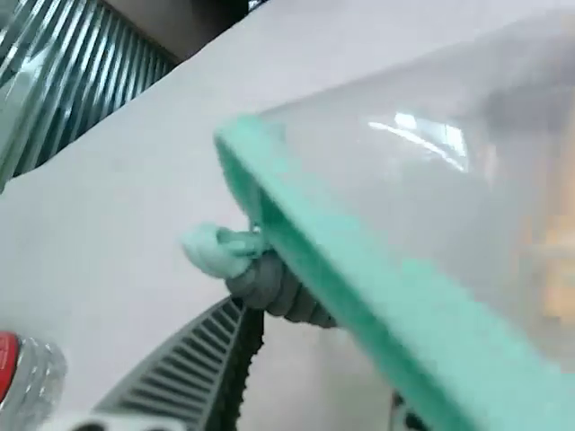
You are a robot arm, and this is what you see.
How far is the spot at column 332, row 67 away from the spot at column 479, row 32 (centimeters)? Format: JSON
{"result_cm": 8.9}
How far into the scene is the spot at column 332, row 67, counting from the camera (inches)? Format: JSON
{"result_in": 10.5}
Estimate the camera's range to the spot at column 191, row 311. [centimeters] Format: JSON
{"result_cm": 25.3}
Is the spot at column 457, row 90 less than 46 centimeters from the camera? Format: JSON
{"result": true}
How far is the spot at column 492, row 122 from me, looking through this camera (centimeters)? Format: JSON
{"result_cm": 19.3}
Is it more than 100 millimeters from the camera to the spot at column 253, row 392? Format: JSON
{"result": true}
